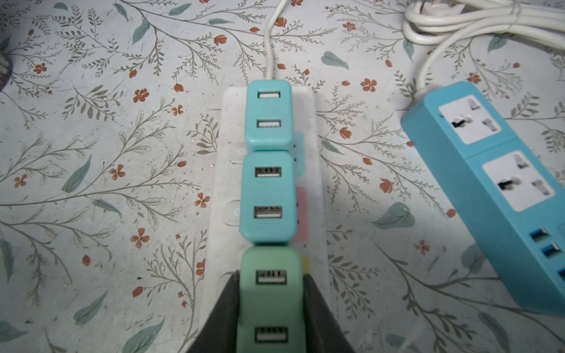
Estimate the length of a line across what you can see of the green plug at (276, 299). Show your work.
Physical span: about 2.5 cm
Edge pixels: (239, 299), (303, 299)
Span in pixels = 303 - 239 = 64 px
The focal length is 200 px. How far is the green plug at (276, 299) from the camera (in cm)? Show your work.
Distance = focal length * physical span / span in pixels = 200 * 2.5 / 64 = 7.8 cm
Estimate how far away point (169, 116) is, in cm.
19.7
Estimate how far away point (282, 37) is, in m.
0.23
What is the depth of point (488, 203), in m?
0.14
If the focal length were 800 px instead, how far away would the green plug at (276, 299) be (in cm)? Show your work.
Distance = focal length * physical span / span in pixels = 800 * 2.5 / 64 = 31.2 cm
